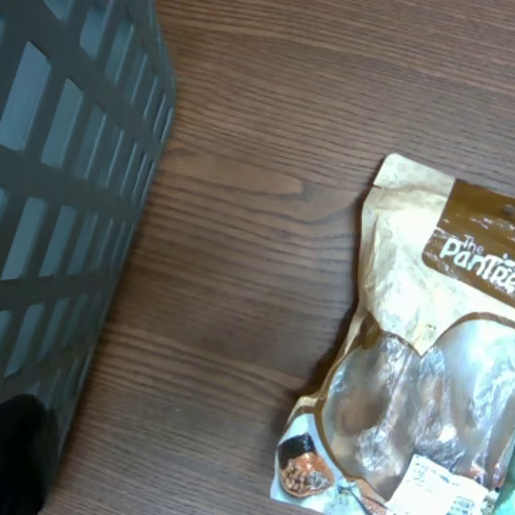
the label at (497, 241) forward offset from the fingertips along the tool axis: 16.9 cm
hand lateral shift for the label at (497, 241): Right 12.8 cm
